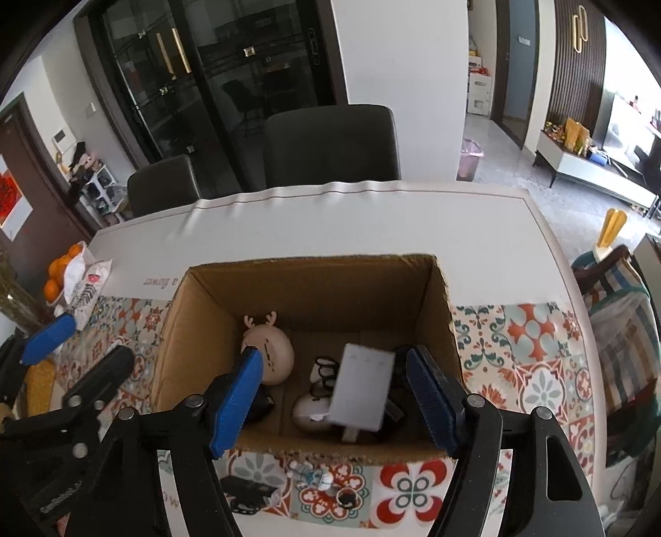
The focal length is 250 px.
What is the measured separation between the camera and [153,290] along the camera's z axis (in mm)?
438

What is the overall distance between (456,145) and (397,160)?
2.800 feet

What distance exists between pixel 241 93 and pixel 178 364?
4.874ft

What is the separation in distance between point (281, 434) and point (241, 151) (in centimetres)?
163.4

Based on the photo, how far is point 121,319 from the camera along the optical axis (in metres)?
0.411

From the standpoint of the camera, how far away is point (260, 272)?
221mm

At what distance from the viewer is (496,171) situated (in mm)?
1659

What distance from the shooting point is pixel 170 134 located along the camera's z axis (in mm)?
1302

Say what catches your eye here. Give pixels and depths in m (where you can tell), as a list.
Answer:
- small black ring [347,500]
- open cardboard box [314,264]: 0.207 m
- tilted white rectangular box [364,388]: 0.211 m

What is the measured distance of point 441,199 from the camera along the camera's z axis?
0.452 metres

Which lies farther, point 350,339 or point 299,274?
point 350,339

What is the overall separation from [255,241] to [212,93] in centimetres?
130.7

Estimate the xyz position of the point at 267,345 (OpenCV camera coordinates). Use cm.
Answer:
(-7.4, 6.7, 27.0)

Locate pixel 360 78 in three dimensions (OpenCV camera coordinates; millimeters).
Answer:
(123, -970, 903)

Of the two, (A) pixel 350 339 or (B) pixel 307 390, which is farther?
(A) pixel 350 339

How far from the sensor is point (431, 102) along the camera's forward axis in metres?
0.958

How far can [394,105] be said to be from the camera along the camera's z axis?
101.1cm

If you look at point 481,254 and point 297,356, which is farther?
point 481,254
